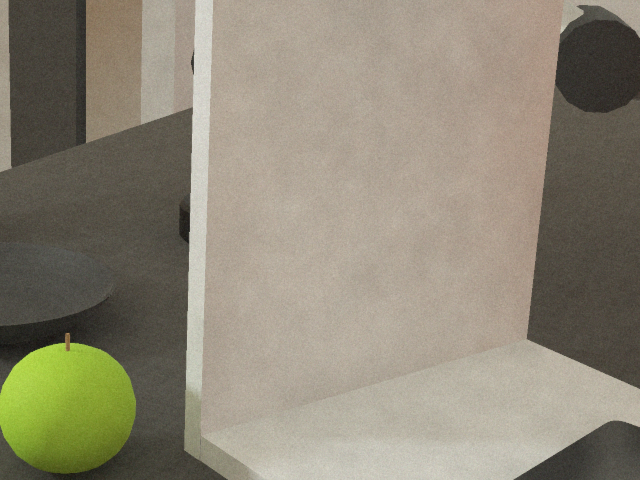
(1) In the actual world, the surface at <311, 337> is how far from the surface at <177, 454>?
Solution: 109 millimeters.
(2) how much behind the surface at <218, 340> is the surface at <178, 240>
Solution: 409 millimeters.
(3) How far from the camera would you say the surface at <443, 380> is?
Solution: 892 millimeters.
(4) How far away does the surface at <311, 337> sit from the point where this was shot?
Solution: 832 millimeters.
